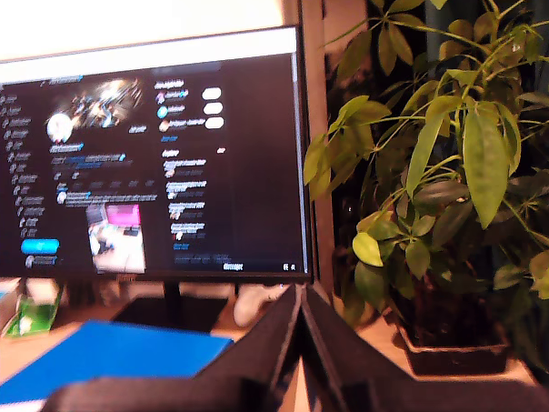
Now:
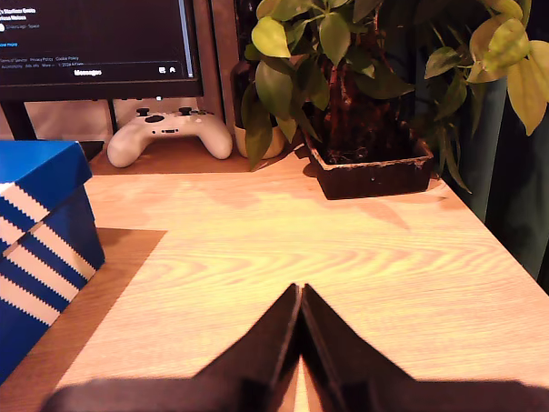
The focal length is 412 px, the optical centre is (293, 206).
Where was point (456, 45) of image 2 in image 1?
[520, 262]
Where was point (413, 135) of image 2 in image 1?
[490, 315]
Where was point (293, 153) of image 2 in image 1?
[382, 317]
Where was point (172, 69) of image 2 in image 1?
[293, 266]
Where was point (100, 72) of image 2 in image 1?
[242, 266]
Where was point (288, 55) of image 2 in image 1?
[381, 264]
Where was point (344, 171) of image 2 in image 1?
[429, 354]
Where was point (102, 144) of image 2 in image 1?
[226, 300]
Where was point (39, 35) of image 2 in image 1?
[204, 242]
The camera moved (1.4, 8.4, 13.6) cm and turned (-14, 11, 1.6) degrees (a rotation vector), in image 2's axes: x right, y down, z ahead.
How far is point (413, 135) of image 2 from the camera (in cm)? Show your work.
Match in image 1: (490, 315)
Lens distortion: small
Without the rotation = (490, 315) rotated by (14, -11, -1.6) degrees = (397, 204)
Shift in y = 204 - 135 = 69 px
Pixels from centre = 204 - 206 = -2 px
Depth = (focal length × move down - pixels from centre × move ahead) / shift = (412 × 8.4 - (-2) × 13.6) / 69 = (3460.8 - (-27.2)) / 69 = 3488 / 69 = 50.6 cm
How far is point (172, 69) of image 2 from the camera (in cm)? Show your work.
Match in image 1: (293, 266)
Lens distortion: small
Without the rotation = (293, 266) rotated by (14, -11, -1.6) degrees = (213, 166)
Shift in y = 166 - 69 = 97 px
Pixels from centre = 166 - 206 = -40 px
Depth = (focal length × move down - pixels from centre × move ahead) / shift = (412 × 8.4 - (-40) × 13.6) / 97 = (3460.8 - (-544)) / 97 = 4004.8 / 97 = 41.3 cm
